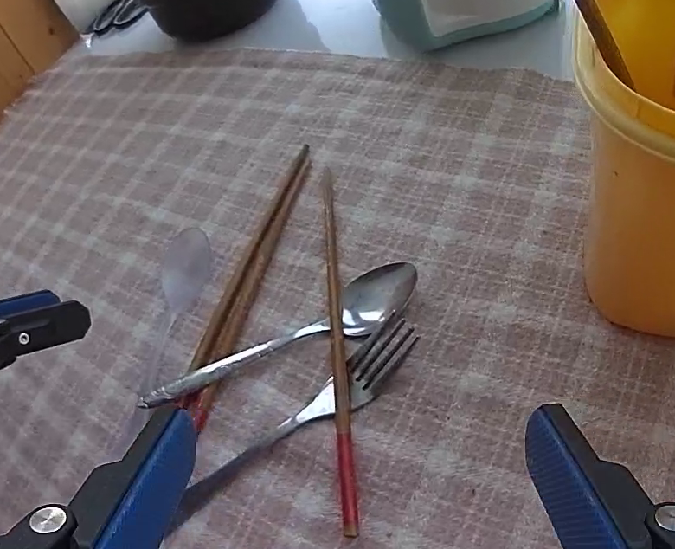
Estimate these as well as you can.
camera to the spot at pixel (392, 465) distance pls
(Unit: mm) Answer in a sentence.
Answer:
It's 229 mm away.
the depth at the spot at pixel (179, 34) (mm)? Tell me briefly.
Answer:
489 mm from the camera.
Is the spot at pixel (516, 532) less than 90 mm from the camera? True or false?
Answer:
false
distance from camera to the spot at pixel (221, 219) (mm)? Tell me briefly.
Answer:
Close to 342 mm.
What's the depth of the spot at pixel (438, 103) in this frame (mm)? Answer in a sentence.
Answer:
It's 346 mm away.
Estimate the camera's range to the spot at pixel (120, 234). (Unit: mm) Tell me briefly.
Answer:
Somewhere near 364 mm.
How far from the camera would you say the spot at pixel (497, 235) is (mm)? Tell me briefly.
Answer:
Close to 278 mm.
